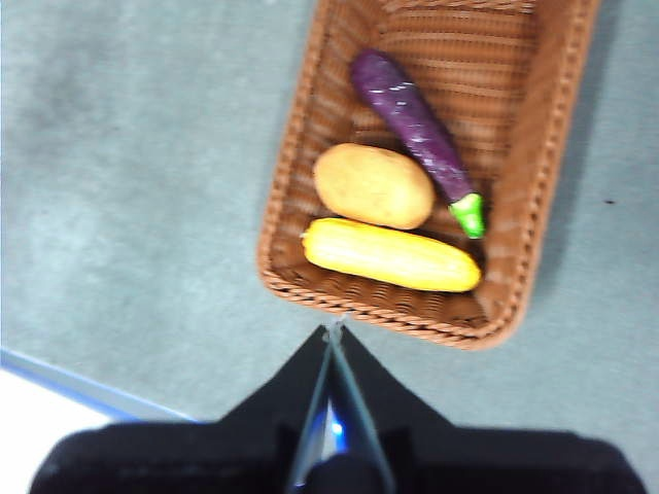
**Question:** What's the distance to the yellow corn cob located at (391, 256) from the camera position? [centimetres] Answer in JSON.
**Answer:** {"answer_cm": 33.2}

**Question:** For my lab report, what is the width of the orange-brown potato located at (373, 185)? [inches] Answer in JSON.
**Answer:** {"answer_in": 2.1}

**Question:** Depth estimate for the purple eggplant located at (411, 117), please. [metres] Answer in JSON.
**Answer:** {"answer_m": 0.335}

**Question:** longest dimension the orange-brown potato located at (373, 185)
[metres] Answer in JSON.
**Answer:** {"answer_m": 0.092}

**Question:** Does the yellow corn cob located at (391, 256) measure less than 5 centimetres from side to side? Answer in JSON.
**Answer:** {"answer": true}

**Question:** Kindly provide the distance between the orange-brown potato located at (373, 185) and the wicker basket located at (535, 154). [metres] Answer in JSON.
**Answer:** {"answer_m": 0.107}

